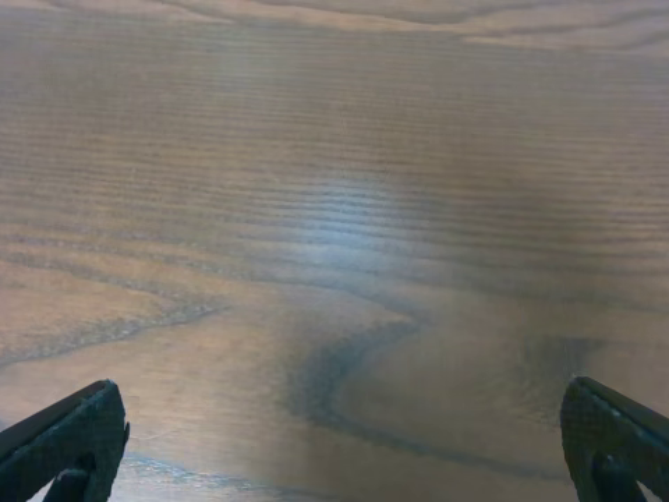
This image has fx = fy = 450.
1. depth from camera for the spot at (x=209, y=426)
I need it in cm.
16.9 cm
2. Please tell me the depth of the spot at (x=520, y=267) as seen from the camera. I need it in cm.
20.2 cm
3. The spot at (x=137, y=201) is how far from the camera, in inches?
8.4 in
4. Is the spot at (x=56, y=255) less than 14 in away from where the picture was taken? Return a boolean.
true
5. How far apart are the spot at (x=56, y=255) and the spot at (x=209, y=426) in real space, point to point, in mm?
104 mm
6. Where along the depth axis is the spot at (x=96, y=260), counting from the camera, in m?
0.199 m
